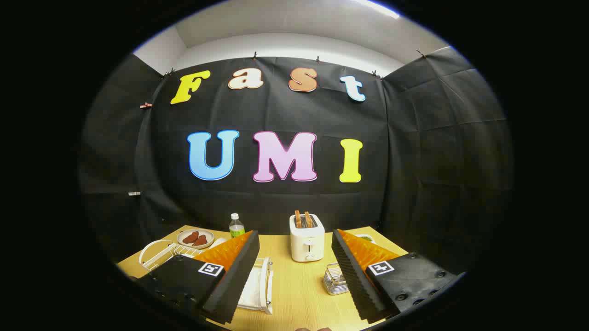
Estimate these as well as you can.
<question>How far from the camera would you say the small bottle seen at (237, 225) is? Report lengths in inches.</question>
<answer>19.7</answer>
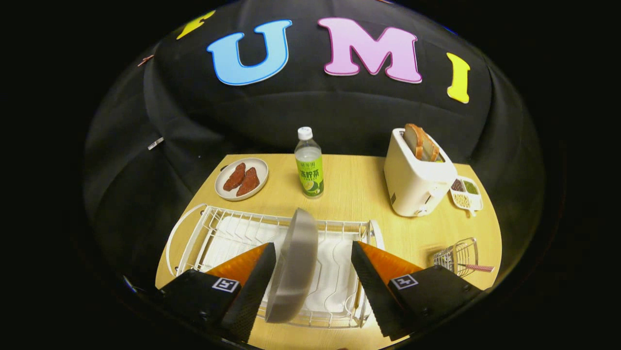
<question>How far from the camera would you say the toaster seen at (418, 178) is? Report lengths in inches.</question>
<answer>10.1</answer>
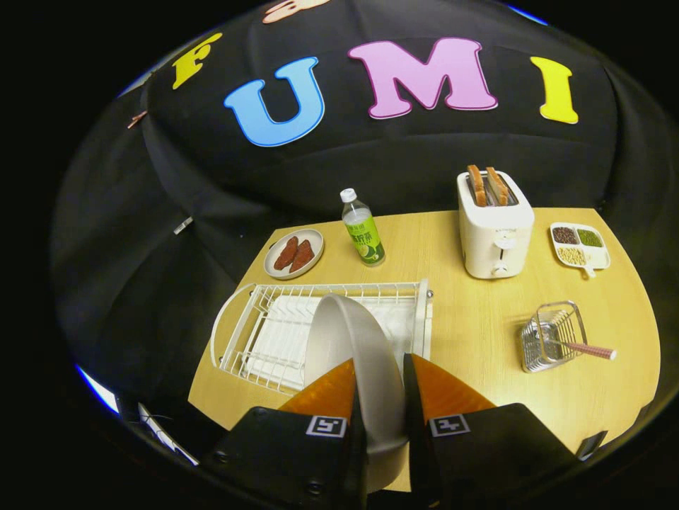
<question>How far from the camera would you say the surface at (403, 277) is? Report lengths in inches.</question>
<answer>19.2</answer>
